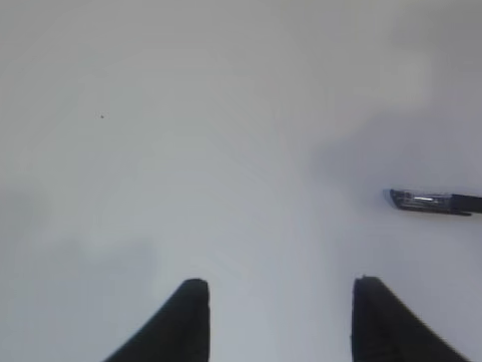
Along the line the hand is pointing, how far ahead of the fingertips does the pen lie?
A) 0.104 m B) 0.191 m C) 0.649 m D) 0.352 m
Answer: B) 0.191 m
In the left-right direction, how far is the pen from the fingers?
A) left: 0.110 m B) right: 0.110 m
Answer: B) right: 0.110 m
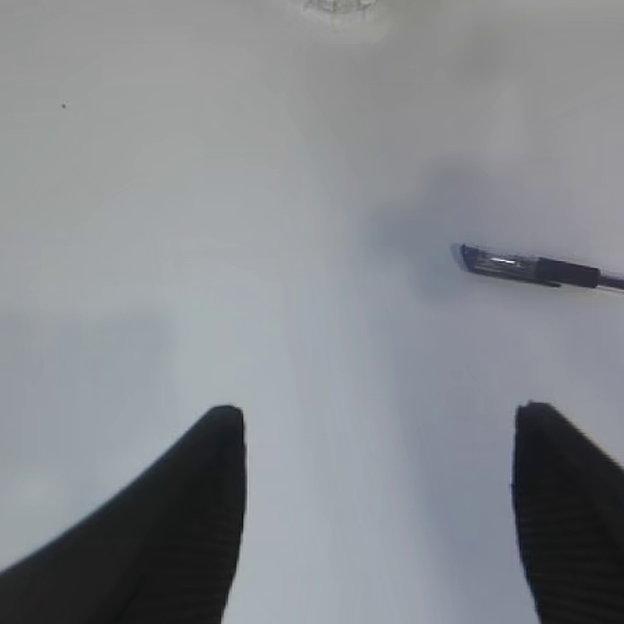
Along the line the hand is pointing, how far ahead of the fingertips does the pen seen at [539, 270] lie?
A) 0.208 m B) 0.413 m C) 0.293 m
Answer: A) 0.208 m
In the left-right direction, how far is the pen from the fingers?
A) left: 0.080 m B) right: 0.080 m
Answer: B) right: 0.080 m
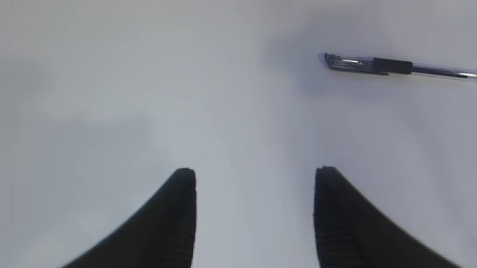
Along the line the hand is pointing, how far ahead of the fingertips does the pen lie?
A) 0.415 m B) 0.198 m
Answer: B) 0.198 m
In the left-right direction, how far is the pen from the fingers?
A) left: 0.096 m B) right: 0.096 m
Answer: B) right: 0.096 m
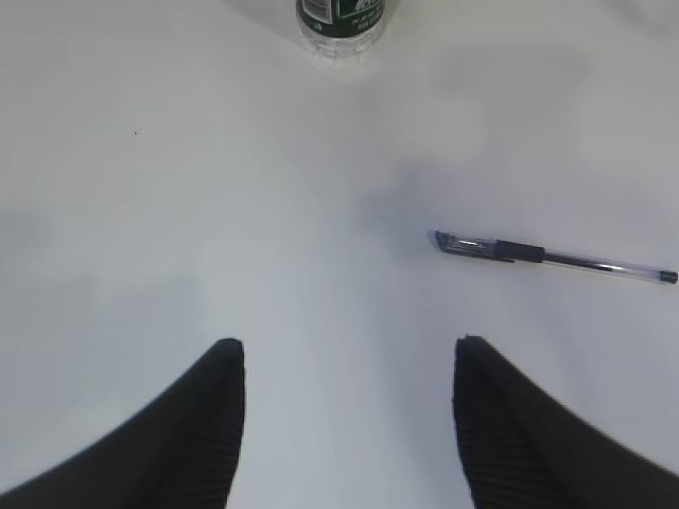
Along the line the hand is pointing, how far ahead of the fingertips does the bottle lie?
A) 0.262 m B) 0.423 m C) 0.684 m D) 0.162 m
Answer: A) 0.262 m
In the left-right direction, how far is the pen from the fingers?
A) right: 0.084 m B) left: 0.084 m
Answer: A) right: 0.084 m
